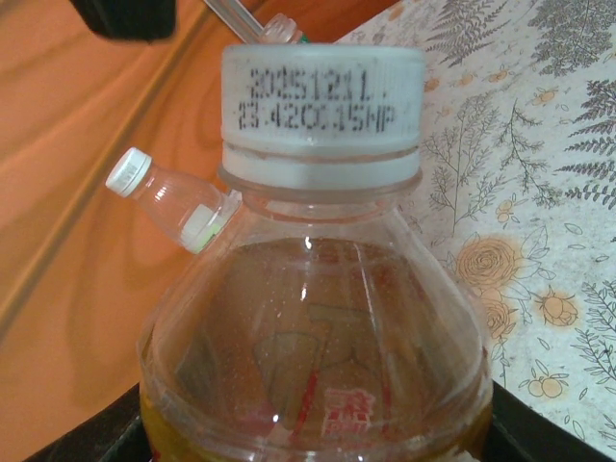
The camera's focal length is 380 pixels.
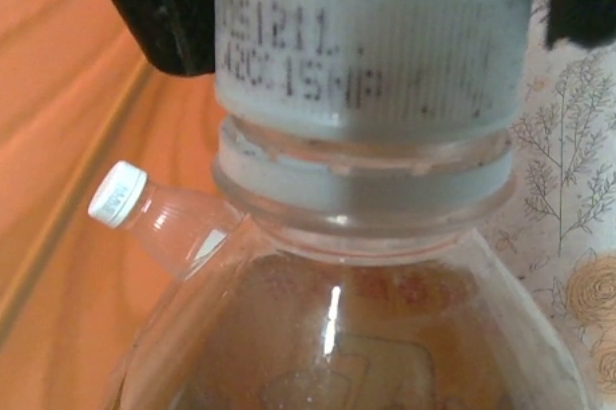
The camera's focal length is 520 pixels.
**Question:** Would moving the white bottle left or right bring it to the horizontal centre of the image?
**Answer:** Right.

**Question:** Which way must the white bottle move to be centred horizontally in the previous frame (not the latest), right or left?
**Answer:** Right.

